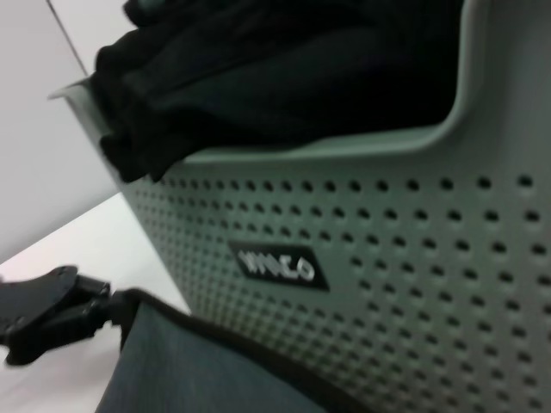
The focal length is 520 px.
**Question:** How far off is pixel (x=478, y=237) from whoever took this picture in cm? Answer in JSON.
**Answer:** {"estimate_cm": 15.2}

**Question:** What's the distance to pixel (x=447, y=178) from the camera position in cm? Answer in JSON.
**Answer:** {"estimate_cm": 14.7}

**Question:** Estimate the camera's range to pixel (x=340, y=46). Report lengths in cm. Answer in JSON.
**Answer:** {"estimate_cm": 16.7}

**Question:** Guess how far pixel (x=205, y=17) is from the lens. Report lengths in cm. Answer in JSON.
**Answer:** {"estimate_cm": 22.9}

